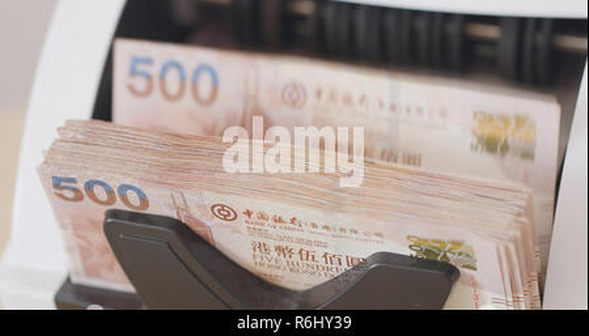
Operator: Which object is bigger overall: the stack of banknotes at (314, 220) or the black plastic guide on machine at (232, 285)? Use a full sentence.
Robot: For the stack of banknotes at (314, 220) versus the black plastic guide on machine at (232, 285), the larger object is the stack of banknotes.
Operator: Give the true size of the banknote at (289, 216) along its longest axis. Use a full sentence.
Robot: The maximum extent of the banknote at (289, 216) is roughly 5.8 inches.
Operator: depth from camera for the black plastic guide on machine at (232, 285)
Use a full sentence.
Robot: The picture puts the black plastic guide on machine at (232, 285) at a depth of 14.3 inches.
